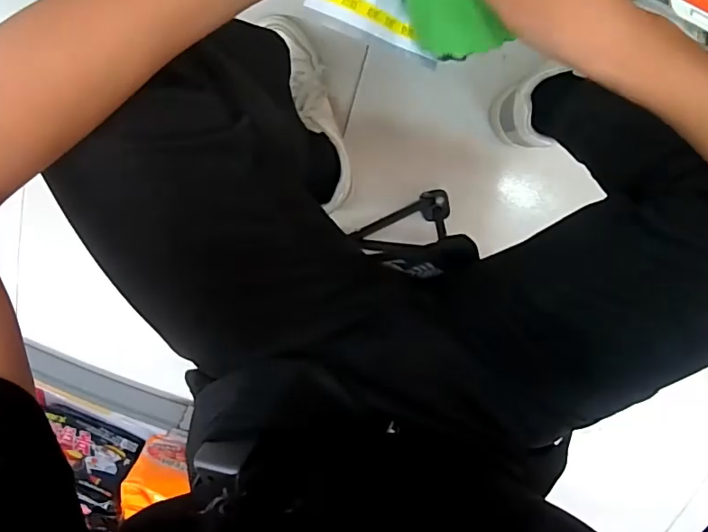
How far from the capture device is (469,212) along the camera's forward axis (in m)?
0.798

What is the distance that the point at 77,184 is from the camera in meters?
0.330

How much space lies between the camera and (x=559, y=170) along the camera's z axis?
0.818 metres

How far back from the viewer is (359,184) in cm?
80.4

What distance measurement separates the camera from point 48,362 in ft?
2.712

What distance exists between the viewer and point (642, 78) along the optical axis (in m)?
0.226

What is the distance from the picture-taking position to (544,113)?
620 mm

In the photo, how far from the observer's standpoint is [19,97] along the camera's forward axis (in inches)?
8.33

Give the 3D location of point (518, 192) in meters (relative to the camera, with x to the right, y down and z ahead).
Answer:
(0.250, -0.105, 0.809)

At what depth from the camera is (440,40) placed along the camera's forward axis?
0.289m
